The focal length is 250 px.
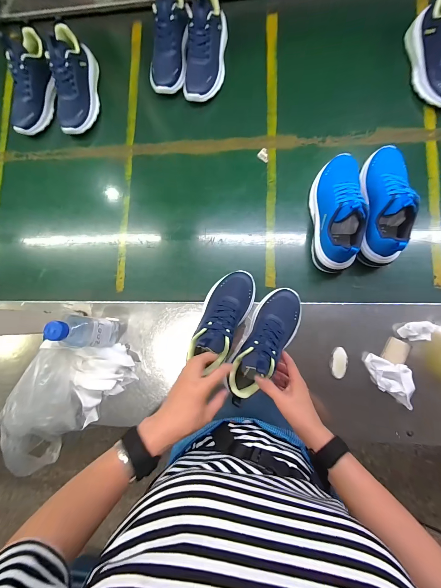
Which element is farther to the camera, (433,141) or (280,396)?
(433,141)

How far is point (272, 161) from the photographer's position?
57.5 centimetres

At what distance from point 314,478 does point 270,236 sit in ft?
1.45

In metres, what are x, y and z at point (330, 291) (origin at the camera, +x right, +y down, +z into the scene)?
(0.238, -0.006, 0.539)

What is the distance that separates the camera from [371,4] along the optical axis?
23.06 inches

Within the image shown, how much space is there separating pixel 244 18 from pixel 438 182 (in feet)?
1.94

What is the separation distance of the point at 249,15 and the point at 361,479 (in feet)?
3.13

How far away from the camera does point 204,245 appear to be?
0.57 m

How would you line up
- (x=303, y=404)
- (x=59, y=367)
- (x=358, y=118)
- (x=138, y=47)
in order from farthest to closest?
(x=138, y=47)
(x=358, y=118)
(x=59, y=367)
(x=303, y=404)

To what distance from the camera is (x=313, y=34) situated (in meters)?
0.60

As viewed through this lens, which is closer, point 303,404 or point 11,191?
point 303,404

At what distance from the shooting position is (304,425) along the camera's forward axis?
371mm

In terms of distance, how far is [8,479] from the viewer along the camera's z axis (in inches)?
50.85

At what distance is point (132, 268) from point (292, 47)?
0.65 m

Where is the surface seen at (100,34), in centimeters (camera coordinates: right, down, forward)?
(-36.0, -77.9, 74.8)

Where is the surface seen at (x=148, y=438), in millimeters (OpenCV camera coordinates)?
(-94, 189, 326)

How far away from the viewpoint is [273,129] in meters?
0.57

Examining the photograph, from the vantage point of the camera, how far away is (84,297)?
1.915ft

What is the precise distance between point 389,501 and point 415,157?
2.125ft

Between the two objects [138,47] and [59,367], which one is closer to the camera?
[59,367]

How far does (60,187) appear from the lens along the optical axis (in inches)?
24.14

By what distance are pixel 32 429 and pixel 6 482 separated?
1321mm

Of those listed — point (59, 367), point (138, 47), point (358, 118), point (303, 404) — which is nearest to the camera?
point (303, 404)
